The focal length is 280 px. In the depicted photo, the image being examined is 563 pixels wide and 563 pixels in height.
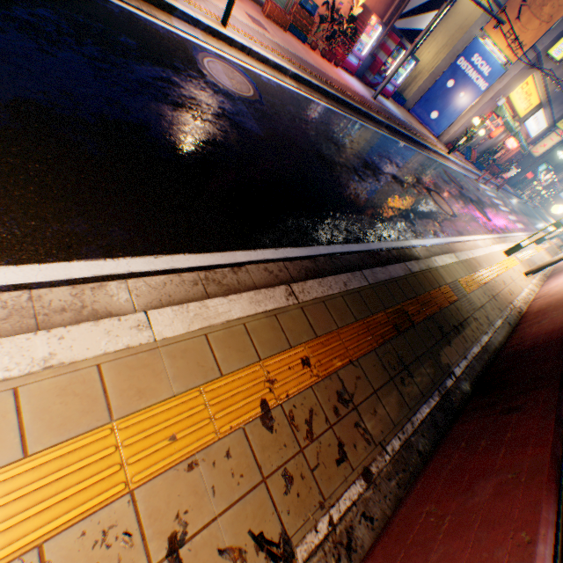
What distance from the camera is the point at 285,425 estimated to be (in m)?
2.00

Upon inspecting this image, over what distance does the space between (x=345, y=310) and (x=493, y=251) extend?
8894 millimetres

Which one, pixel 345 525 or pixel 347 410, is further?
pixel 347 410

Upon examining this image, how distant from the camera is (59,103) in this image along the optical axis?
2773 mm

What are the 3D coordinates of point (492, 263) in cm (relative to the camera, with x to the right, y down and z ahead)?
(613, -52, 819)

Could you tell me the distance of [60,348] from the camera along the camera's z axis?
1535mm

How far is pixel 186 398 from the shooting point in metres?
1.73

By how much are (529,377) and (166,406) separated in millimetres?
3665

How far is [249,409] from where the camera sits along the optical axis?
192 cm

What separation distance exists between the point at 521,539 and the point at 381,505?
91 centimetres

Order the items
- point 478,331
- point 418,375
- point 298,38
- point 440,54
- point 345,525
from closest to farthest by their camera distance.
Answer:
point 345,525 < point 418,375 < point 478,331 < point 298,38 < point 440,54

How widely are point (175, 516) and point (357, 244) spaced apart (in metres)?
4.10

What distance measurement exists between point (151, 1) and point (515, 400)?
27.1 feet

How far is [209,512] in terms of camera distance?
1504mm

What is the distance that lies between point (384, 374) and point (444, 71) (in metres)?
20.6

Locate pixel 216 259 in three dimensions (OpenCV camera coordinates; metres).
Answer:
(-0.64, -0.21, 2.78)

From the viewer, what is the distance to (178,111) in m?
3.87

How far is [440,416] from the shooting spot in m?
2.98

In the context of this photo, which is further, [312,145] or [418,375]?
[312,145]

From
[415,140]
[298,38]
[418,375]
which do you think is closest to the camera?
[418,375]

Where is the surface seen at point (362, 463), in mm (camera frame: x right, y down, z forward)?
(631, 1408, 2182)

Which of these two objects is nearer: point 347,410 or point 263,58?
point 347,410

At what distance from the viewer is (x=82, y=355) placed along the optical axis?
1.57 meters
